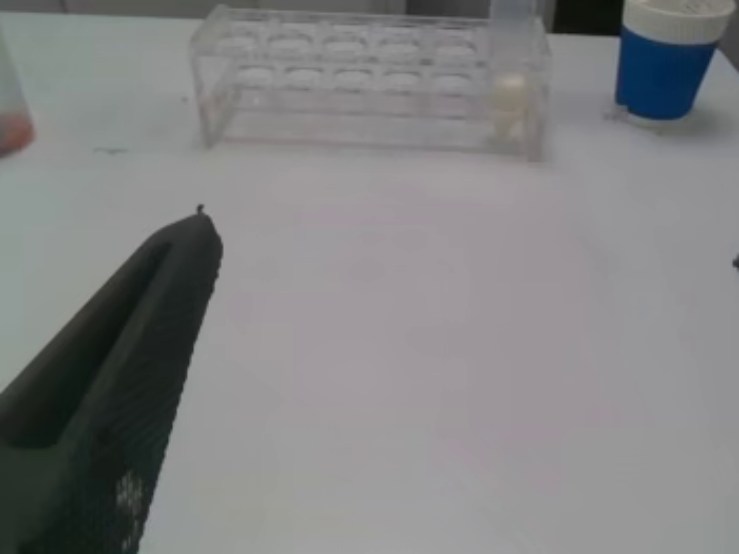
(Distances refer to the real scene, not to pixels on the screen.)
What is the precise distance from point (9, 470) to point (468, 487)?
0.748 ft

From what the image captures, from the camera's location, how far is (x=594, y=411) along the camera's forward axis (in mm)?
305

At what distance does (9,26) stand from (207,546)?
59.3 cm

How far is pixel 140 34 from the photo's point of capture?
0.649 metres

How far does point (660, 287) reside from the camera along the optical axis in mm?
367

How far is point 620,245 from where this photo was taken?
1.303ft

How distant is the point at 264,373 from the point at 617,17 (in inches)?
106.93

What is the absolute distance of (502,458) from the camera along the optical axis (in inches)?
11.41

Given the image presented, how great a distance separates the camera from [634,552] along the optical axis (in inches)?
10.03

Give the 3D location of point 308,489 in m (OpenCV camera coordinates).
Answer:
(-0.024, 0.087, 0.283)

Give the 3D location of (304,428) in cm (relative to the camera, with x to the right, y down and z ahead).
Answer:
(-2.8, 6.7, 30.5)

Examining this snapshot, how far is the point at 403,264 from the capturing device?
388mm

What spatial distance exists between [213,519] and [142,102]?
374mm

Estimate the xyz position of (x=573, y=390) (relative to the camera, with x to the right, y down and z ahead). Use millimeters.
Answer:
(97, 54, 315)

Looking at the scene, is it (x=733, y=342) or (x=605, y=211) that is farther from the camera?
(x=605, y=211)

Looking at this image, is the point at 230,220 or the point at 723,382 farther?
the point at 230,220

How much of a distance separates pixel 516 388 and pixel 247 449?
0.410ft

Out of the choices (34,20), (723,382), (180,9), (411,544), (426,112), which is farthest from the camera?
(180,9)

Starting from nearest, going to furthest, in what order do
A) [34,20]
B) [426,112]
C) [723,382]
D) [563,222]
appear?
[723,382] → [563,222] → [426,112] → [34,20]

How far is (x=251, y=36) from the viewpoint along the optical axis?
48.4 centimetres

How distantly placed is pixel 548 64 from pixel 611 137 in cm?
8.8

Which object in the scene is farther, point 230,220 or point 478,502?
point 230,220

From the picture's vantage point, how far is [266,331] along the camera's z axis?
35.0cm
